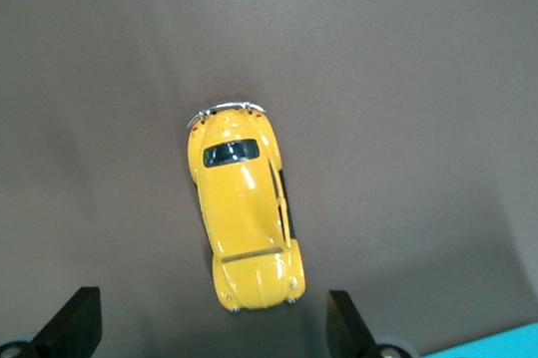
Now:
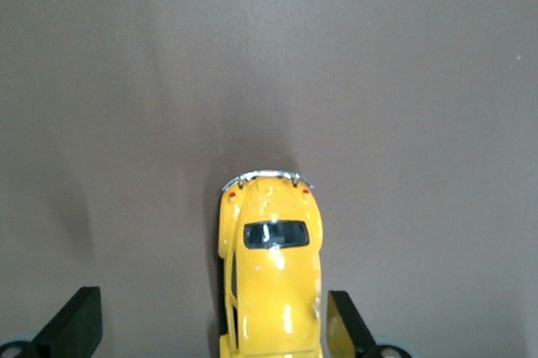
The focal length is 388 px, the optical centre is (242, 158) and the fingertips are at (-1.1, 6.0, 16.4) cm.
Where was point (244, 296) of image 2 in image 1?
[211, 205]
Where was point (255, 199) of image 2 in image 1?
[213, 129]
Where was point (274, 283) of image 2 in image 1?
[233, 192]
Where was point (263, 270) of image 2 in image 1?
[221, 183]
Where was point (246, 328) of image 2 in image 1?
[216, 233]
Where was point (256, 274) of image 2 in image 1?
[216, 187]
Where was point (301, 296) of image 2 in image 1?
[260, 200]
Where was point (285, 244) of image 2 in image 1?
[239, 159]
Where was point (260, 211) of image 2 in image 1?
[216, 137]
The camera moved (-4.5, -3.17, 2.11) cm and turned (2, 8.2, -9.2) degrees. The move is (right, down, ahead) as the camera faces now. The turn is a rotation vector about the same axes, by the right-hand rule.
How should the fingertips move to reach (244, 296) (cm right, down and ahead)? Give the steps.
Match in image 1: (211, 205)
Lens distortion: small
Corrected for the turn = (211, 205) rotated by (-2, -8.2, 9.2) degrees = (146, 210)
Shift in x = 146 - 244 = -98 px
Pixels from centre = 146 - 242 = -96 px
Depth = (focal length · move right - pixels from centre · move ahead) / shift = (388 · (-4.5) - (-96) · 2.11) / (-98) = (-1746 - (-202.56)) / (-98) = -1543.44 / (-98) = 15.7 cm
Right of the camera = (x - centre x) · depth / focal length = (244 - 242) · 15.7 / 388 = 0.1 cm
Down from the camera = (y - centre y) · depth / focal length = (296 - 158) · 15.7 / 388 = 5.6 cm
From the fingertips = (right, down, depth) - fingertips = (0.1, 5.6, 15.7) - (-1.1, 6.0, 16.4) = (1.2, -0.4, -0.7) cm
Between the fingers? yes
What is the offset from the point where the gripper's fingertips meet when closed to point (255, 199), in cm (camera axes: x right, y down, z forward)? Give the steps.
Match in image 1: (213, 129)
Lens distortion: small
Corrected for the turn = (213, 129) rotated by (-2, -8.2, 9.2) degrees = (161, 133)
Shift in x = 161 - 255 = -94 px
Pixels from centre = 161 - 242 = -81 px
Depth = (focal length · move right - pixels from centre · move ahead) / shift = (388 · (-4.5) - (-81) · 2.11) / (-94) = (-1746 - (-170.91)) / (-94) = -1575.09 / (-94) = 16.8 cm
Right of the camera = (x - centre x) · depth / focal length = (255 - 242) · 16.8 / 388 = 0.6 cm
Down from the camera = (y - centre y) · depth / focal length = (199 - 158) · 16.8 / 388 = 1.8 cm
From the fingertips = (right, down, depth) - fingertips = (0.6, 1.8, 16.8) - (-1.1, 6.0, 16.4) = (1.7, -4.2, 0.4) cm
Between the fingers? no
